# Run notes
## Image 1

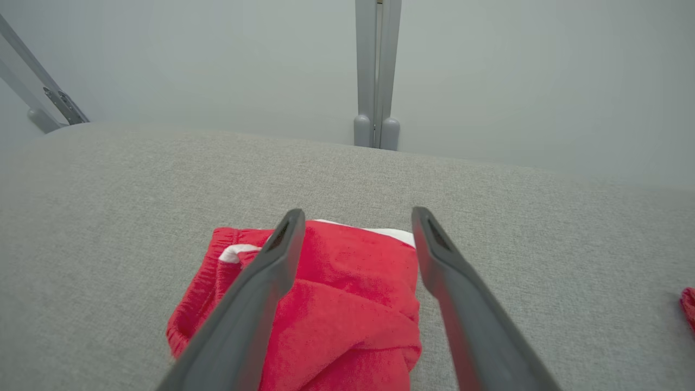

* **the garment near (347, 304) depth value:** 0.157 m
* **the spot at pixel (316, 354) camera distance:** 0.142 m
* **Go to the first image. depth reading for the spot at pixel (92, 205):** 0.287 m
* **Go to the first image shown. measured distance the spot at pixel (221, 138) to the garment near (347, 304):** 0.323 m
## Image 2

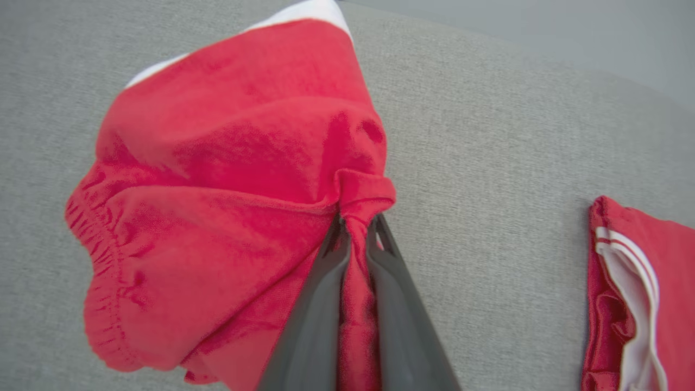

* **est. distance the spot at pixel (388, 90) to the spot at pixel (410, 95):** 0.018 m
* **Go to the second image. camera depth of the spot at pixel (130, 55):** 0.191 m
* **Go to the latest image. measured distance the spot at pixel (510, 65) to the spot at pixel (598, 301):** 0.201 m
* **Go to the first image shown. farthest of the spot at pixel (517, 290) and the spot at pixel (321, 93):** the spot at pixel (321, 93)
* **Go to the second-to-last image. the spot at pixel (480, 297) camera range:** 0.067 m
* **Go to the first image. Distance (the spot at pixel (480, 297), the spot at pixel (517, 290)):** 0.186 m
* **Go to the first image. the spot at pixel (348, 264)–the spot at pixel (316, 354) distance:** 0.054 m
